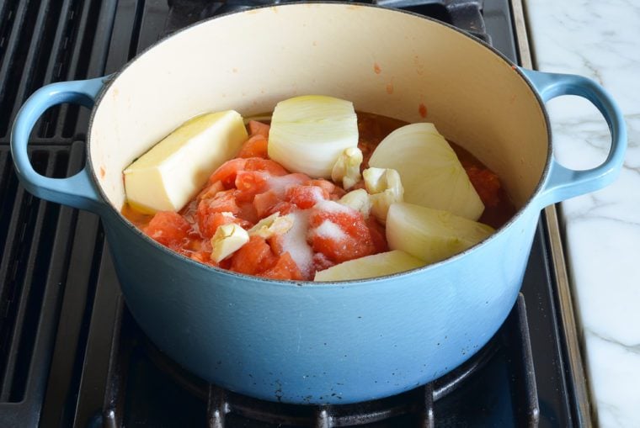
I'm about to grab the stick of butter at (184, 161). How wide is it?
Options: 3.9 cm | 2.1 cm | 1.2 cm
3.9 cm
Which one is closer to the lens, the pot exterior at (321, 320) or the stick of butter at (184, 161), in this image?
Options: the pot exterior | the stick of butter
the pot exterior
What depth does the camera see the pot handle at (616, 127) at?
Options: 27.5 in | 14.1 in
27.5 in
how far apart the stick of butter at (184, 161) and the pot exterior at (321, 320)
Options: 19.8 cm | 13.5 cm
19.8 cm
